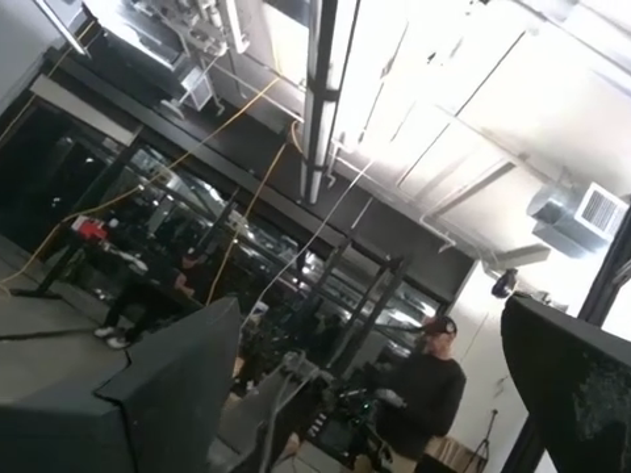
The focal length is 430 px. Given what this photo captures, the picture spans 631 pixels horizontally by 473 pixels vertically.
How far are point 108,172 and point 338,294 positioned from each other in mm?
3019

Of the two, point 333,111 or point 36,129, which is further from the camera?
point 36,129

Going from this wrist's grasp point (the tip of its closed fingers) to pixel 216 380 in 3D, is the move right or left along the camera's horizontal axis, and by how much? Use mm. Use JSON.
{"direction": "left", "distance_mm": 36}

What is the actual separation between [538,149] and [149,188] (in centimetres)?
407.8

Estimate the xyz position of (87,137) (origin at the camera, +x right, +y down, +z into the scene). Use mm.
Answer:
(-2677, -1168, 5115)

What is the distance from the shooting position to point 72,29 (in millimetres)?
4800

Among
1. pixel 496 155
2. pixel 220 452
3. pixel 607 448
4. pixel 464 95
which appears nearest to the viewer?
pixel 607 448

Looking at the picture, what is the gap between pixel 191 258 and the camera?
4893 mm

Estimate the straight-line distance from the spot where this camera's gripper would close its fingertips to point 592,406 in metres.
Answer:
0.051

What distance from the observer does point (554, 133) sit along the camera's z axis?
8.943 feet

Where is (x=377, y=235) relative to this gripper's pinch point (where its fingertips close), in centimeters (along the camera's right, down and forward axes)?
(75.2, -2.7, 506.0)

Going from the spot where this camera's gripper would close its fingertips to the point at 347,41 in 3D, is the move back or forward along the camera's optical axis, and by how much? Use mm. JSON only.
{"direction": "forward", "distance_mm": 1889}

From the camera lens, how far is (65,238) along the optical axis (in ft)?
15.798

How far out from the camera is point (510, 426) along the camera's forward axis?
4423 mm

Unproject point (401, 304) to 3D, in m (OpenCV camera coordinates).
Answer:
(1.036, 0.811, 5.051)

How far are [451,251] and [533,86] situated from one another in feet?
9.574

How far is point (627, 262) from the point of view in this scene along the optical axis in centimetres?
73.8

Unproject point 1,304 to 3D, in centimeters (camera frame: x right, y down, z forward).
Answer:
(-261.6, 56.7, 364.1)

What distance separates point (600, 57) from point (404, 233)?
3682 mm

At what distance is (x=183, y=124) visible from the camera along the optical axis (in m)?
5.230

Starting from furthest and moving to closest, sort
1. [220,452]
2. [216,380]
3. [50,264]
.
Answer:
[50,264] > [220,452] > [216,380]

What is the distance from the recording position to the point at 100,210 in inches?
193.43

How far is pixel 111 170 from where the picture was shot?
5.042 m

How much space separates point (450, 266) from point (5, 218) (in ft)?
16.935

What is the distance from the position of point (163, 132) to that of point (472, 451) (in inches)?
197.45

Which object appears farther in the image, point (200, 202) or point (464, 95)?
point (200, 202)
